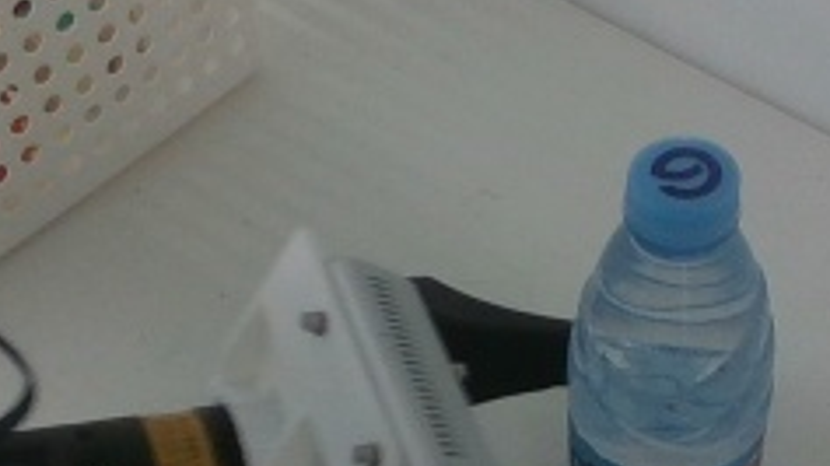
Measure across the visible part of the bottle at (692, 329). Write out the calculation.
Physical size ~ 5.7 cm
Opposite edges: (575, 320), (770, 335)
Size in the image = sqrt((770 - 575)**2 + (335 - 320)**2) = 196 px
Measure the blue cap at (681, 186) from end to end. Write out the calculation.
Physical size ~ 3.2 cm
Opposite edges: (681, 138), (681, 254)
Size in the image = 254 - 138 = 116 px
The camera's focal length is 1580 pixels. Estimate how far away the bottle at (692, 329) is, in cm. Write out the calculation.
Distance from the camera = focal length * physical size / size in the image = 1580 * 5.7 / 196 = 45.9 cm
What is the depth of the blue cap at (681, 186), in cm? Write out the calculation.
Distance from the camera = focal length * physical size / size in the image = 1580 * 3.2 / 116 = 43.6 cm
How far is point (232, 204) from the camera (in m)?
0.653
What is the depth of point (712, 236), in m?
0.431
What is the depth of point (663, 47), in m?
0.704
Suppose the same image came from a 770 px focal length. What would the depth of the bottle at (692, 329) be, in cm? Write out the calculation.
Distance from the camera = focal length * physical size / size in the image = 770 * 5.7 / 196 = 22.4 cm
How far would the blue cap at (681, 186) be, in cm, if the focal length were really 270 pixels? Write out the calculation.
Distance from the camera = focal length * physical size / size in the image = 270 * 3.2 / 116 = 7.4 cm
